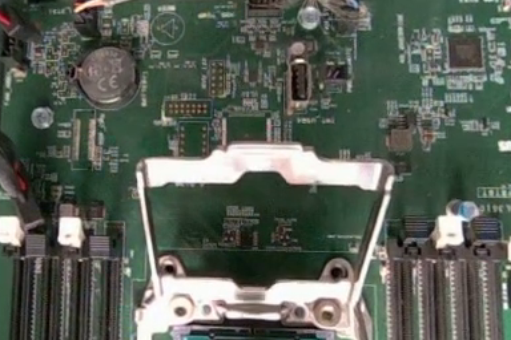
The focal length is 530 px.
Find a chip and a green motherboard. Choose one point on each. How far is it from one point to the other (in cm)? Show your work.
Chip: pixel (465, 47), depth ≈ 17.6 cm
Green motherboard: pixel (479, 97), depth ≈ 17.4 cm
Offset across the image ≈ 1.8 cm
Depth offset = 17.6 − 17.4 = 0.2 cm
Straight-line distance = √(offset across the image² + depth offset²) = √(1.8² + 0.2²) = 1.8 cm
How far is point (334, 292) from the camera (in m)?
0.160
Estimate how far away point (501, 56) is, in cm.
17.5
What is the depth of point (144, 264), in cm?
17.7
